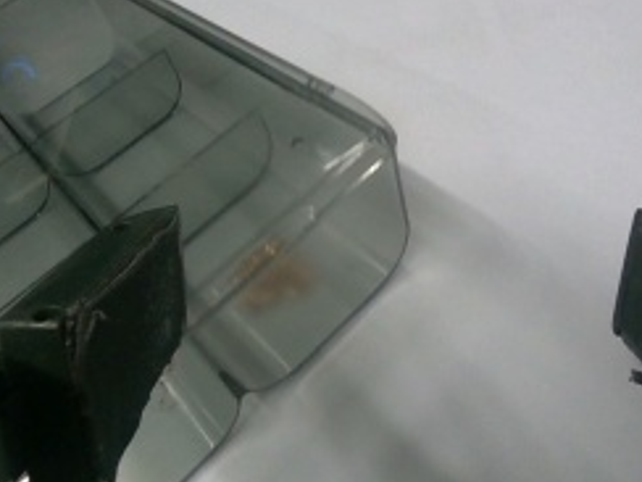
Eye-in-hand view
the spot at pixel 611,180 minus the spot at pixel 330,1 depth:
-8.9 cm
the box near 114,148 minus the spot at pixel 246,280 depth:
5.2 cm
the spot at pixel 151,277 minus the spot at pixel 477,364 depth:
-5.7 cm
